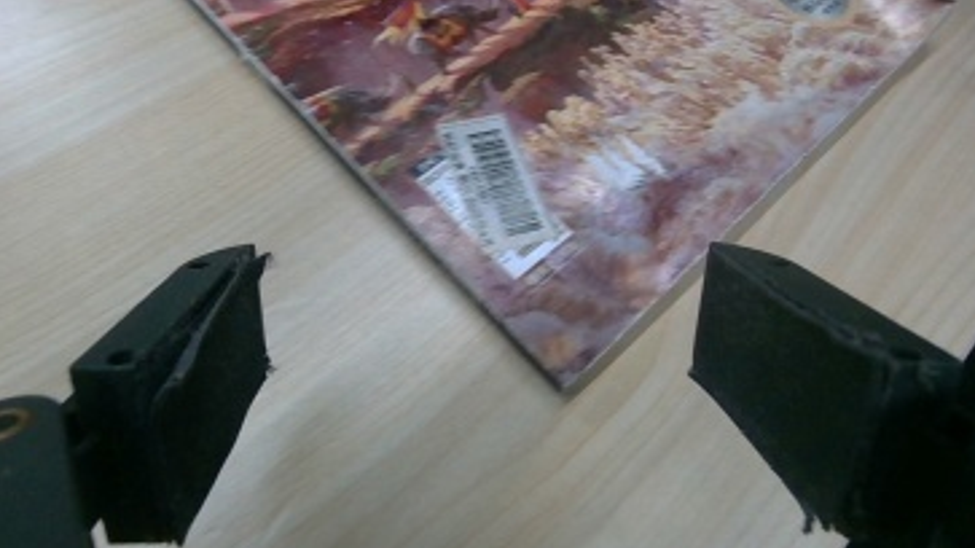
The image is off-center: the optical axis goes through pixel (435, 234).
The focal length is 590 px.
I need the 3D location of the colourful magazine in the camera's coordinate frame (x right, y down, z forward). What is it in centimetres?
(4.1, -4.6, 16.9)
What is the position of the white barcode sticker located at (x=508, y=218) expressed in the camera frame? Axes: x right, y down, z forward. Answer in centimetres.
(1.8, -0.4, 14.3)
